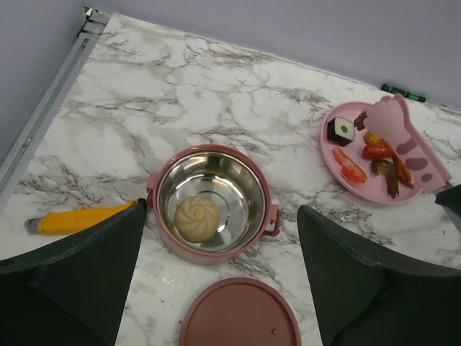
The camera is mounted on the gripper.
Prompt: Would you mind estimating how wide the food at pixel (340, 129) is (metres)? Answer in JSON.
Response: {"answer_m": 0.047}

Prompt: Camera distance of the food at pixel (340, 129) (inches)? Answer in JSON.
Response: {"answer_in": 18.8}

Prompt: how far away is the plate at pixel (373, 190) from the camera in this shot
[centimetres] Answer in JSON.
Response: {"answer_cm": 46.8}

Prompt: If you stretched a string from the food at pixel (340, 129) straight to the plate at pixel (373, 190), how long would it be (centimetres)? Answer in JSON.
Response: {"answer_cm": 11.6}

